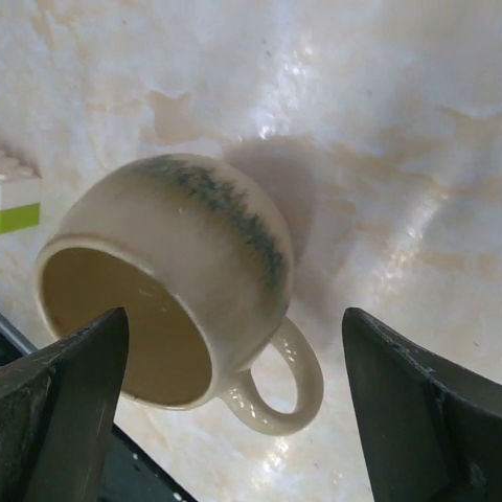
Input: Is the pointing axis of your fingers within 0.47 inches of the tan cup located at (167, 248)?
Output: No
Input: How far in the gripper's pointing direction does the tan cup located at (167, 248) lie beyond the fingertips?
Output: 0.7 inches
